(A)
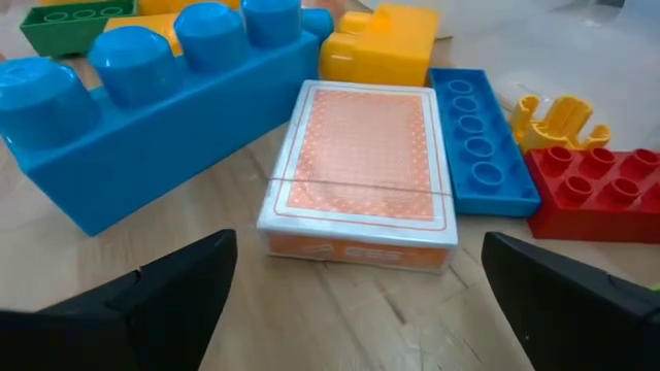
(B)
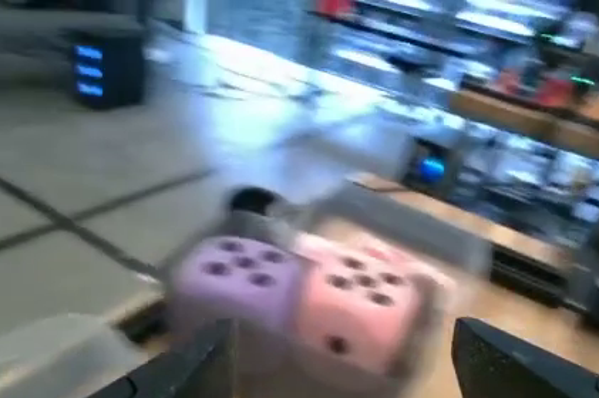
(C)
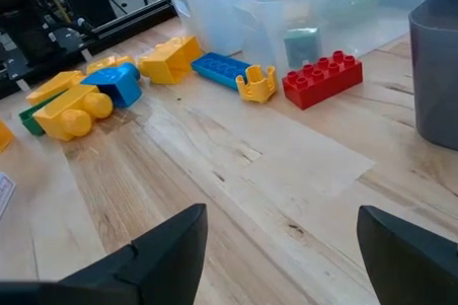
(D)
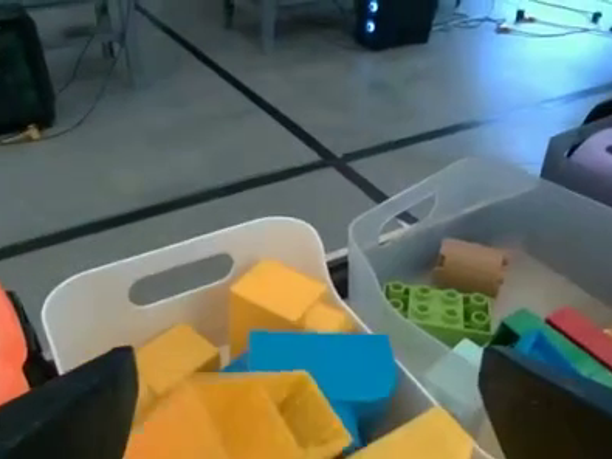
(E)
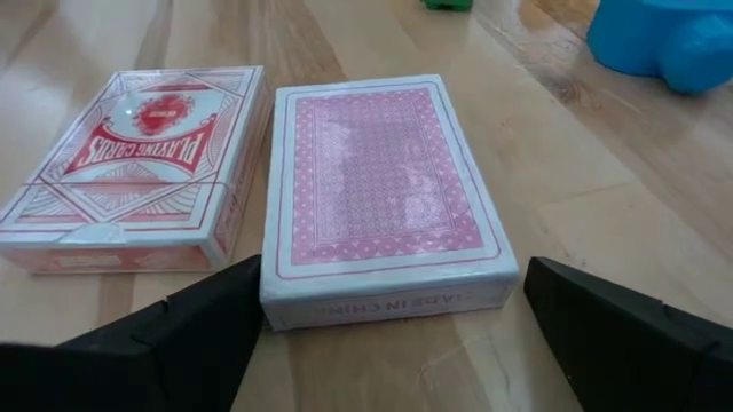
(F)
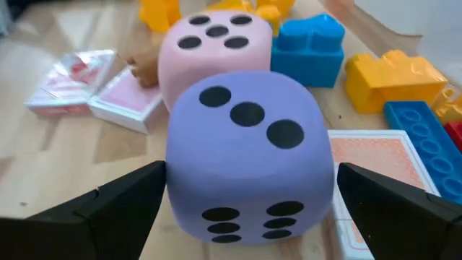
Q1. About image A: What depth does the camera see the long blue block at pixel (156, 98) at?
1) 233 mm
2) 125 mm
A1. 2)

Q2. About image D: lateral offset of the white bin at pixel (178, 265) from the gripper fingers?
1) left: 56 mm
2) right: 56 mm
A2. 1)

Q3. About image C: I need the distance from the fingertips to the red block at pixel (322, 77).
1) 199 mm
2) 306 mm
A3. 1)

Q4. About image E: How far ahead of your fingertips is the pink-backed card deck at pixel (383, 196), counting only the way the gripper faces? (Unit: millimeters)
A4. 7 mm.

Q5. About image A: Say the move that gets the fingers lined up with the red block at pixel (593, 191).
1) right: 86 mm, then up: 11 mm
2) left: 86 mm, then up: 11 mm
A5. 1)

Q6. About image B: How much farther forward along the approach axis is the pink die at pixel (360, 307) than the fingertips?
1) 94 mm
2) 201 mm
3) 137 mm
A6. 2)

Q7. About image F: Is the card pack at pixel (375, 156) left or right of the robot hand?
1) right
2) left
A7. 1)

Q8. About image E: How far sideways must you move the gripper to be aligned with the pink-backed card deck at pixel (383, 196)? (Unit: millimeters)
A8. Left: 5 mm.

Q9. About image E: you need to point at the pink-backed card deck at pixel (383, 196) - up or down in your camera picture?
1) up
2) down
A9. 1)

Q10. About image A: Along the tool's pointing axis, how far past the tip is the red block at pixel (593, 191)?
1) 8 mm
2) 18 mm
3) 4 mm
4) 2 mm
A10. 2)

